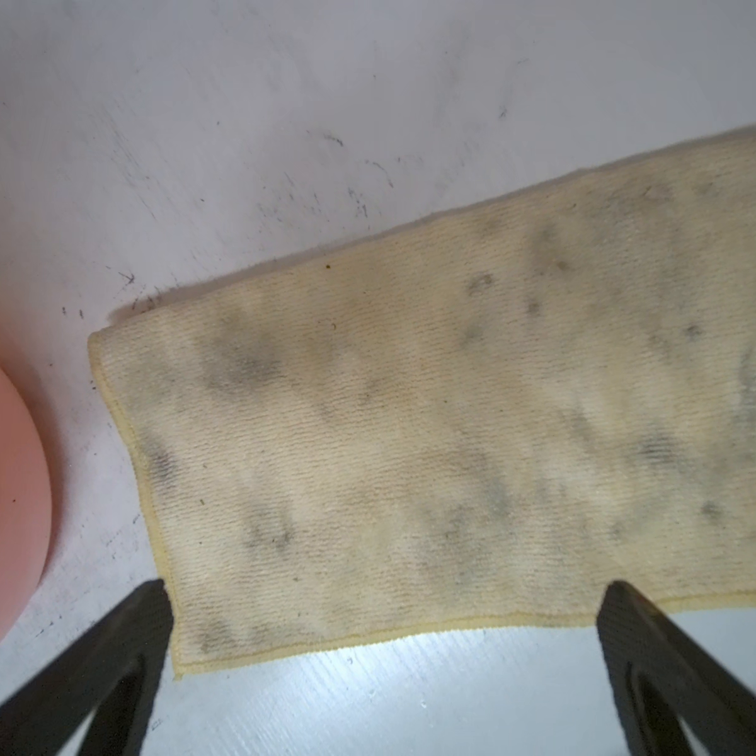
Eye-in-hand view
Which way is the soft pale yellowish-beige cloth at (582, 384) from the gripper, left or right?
right

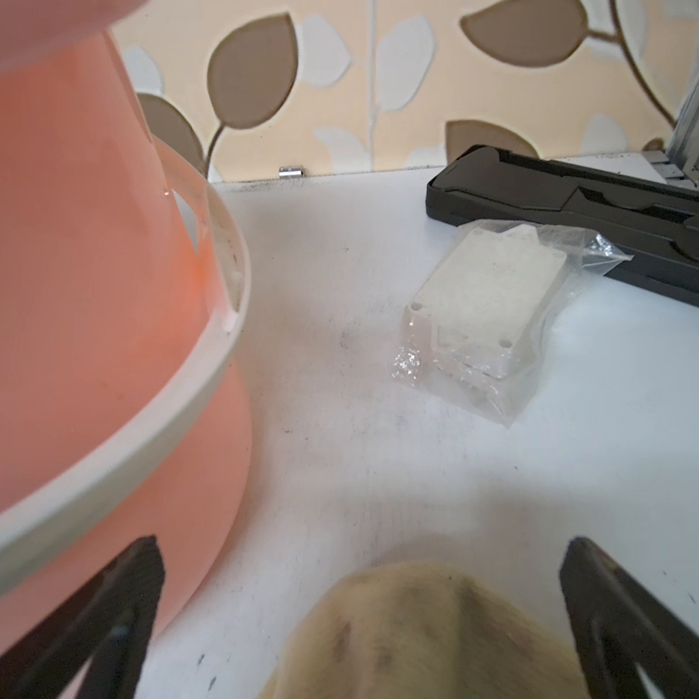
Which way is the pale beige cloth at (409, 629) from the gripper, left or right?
right

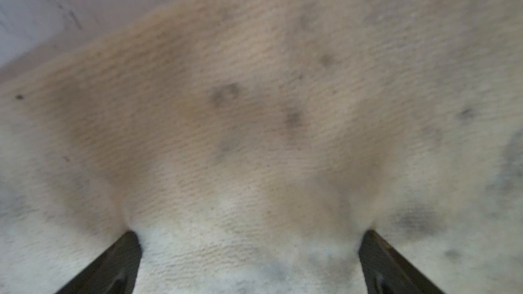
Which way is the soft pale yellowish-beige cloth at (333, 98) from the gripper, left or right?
right

